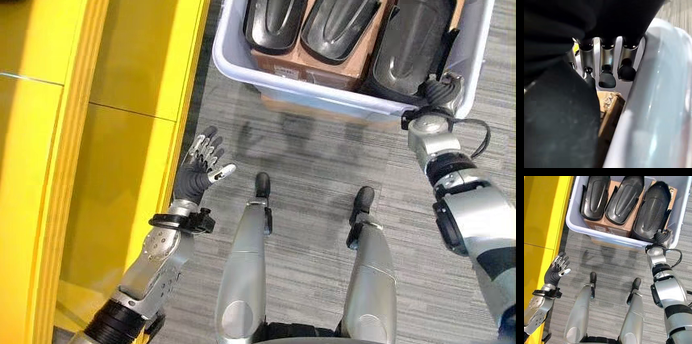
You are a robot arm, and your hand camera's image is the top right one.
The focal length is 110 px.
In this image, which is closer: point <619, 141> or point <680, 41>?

point <619, 141>

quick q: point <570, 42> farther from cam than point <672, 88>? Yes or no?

no

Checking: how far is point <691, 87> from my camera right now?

9.9 centimeters

